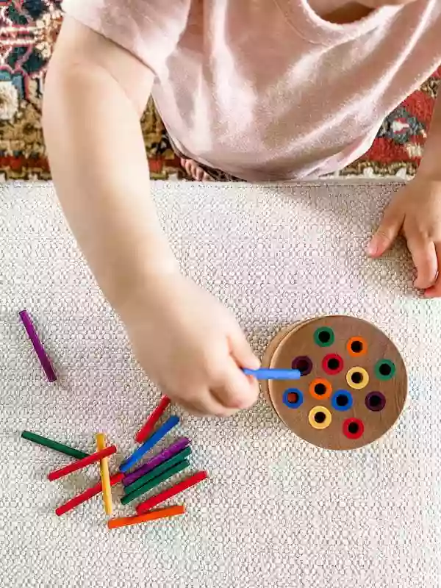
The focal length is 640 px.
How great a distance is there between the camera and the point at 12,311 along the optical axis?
1.54ft

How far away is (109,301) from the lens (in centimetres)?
37

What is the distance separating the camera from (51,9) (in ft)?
2.56

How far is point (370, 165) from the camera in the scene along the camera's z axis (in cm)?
78

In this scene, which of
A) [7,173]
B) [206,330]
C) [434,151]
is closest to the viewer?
[206,330]

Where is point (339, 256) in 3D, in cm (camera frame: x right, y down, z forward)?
(9, -3, 48)

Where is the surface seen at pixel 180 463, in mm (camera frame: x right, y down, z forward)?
(-28, 118, 448)

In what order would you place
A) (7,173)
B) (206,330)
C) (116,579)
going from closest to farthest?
(206,330) < (116,579) < (7,173)

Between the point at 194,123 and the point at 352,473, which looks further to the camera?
the point at 194,123

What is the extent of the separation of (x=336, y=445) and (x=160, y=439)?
0.40 feet

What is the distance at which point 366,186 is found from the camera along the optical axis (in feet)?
1.63

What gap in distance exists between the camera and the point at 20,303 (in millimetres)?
471

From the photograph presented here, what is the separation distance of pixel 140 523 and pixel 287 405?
130 mm

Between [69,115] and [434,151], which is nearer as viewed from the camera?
[69,115]

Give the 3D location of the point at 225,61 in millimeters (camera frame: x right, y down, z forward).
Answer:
(3, -162, 448)

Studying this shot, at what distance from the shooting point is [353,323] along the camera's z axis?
1.46 ft

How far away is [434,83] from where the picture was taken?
779 millimetres

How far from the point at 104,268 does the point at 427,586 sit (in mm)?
315

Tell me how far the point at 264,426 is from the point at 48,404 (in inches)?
6.0

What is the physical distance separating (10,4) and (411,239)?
1.93 ft

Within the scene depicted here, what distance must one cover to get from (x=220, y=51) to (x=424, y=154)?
21cm

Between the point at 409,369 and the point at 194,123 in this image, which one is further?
the point at 194,123

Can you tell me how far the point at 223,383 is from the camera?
1.14ft
